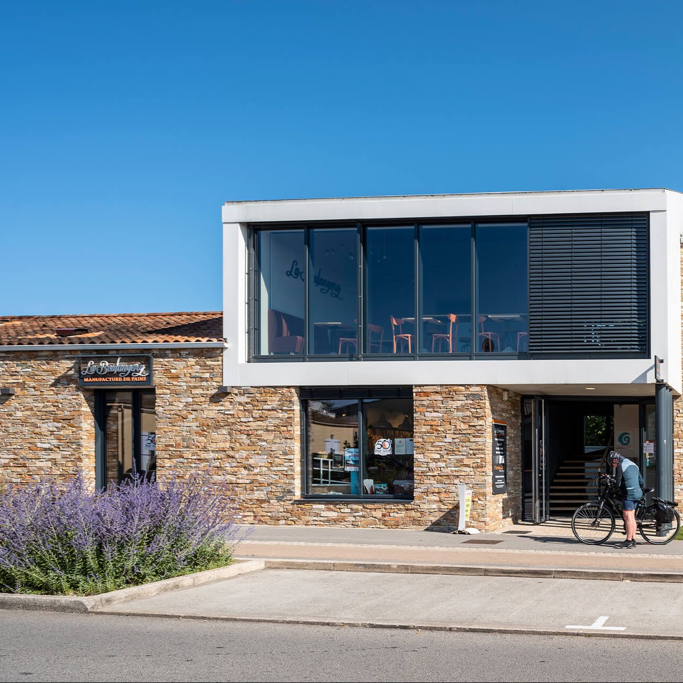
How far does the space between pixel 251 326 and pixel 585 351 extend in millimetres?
6710

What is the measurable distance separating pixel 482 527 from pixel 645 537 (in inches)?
133

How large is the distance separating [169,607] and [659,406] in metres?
11.1

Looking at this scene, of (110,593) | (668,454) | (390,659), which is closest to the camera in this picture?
(390,659)

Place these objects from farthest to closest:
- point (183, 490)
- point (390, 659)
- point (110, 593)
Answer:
point (183, 490)
point (110, 593)
point (390, 659)

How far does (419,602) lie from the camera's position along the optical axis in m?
11.1

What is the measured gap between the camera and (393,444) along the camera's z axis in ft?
65.3

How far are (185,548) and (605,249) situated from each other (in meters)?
10.8

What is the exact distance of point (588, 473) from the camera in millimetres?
26219

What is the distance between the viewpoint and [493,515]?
19609 mm

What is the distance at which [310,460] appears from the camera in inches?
798

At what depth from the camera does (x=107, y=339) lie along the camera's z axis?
21141 mm

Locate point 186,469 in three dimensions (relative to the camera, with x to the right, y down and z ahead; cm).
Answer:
(-319, 264, 2039)

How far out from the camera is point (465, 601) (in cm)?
1112

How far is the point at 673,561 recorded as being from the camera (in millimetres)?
14320

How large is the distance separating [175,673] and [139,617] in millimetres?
2699

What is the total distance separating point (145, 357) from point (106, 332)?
215cm

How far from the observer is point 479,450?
19219 mm

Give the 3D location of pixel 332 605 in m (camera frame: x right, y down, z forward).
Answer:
(-0.10, 2.90, 10.88)

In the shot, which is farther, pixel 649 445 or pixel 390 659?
pixel 649 445

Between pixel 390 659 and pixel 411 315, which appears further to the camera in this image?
pixel 411 315

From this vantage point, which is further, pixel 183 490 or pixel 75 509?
pixel 183 490

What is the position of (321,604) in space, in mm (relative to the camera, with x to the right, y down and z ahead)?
(-218, 2907, 10922)
